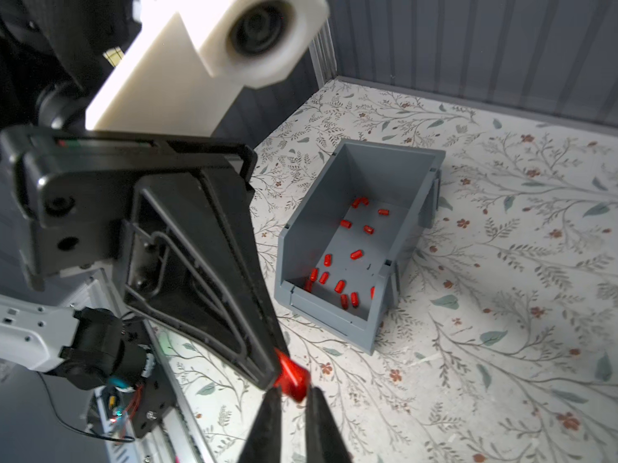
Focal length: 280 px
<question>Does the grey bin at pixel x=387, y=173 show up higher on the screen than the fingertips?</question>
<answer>yes</answer>
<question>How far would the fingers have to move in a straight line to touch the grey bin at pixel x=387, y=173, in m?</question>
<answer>0.401 metres</answer>
